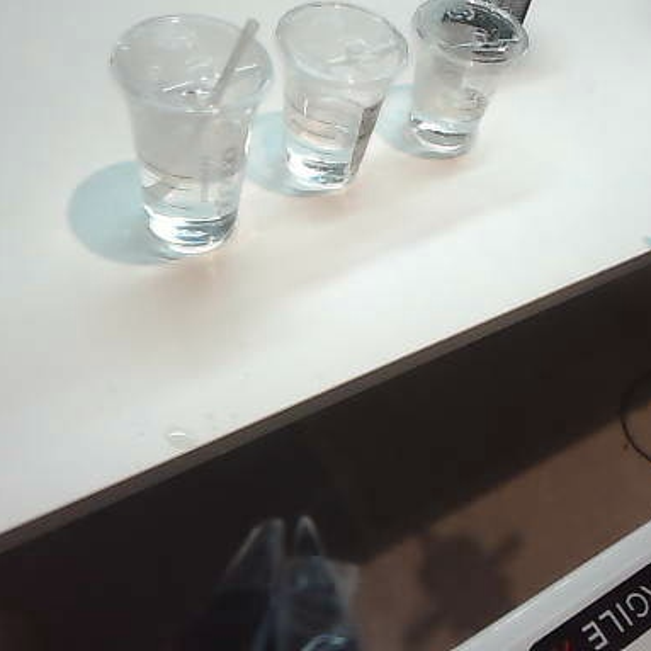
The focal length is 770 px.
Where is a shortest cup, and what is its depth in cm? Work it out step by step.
Position in the image: (471, 39)
Opposite edges: (412, 133), (487, 2)
Span in pixels = √((487 - 412)² + (133 - 2)²) = 151 px
Real span ≈ 12.5 cm
Depth = focal length × real span / span in pixels = 770 × 12.5 / 151 = 63.7 cm
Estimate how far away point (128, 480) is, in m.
0.455
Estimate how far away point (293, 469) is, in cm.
116.8
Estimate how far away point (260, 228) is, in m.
0.595
